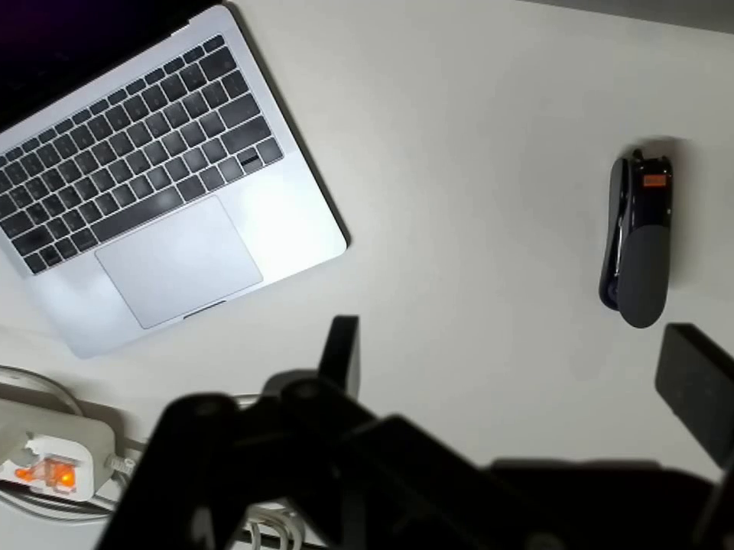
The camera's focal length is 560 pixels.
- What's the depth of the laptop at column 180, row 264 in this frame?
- 52.5 cm
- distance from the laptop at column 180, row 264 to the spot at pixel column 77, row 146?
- 13.1 cm
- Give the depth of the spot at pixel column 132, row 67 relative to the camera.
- 47.0 cm
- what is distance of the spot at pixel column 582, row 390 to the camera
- 51.2 cm
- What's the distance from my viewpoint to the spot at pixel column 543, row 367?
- 51.0 cm
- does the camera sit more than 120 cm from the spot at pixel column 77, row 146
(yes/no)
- no
